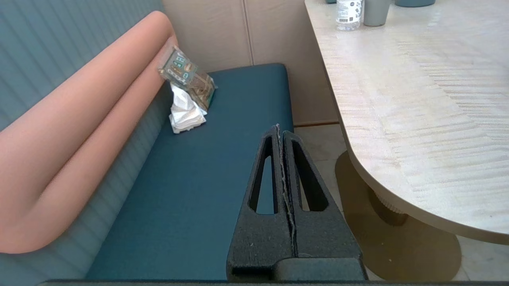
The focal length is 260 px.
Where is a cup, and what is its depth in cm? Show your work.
Location: (379, 17)
Edges: (364, 12), (387, 13)
Apparent size = √((387 − 364)² + (13 − 12)²) = 23 px
Real size ≈ 6.3 cm
Depth = focal length × real size / apparent size = 260 × 6.3 / 23 = 71.2 cm
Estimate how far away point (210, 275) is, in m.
0.569
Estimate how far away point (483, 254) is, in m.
0.929
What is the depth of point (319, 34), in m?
0.764
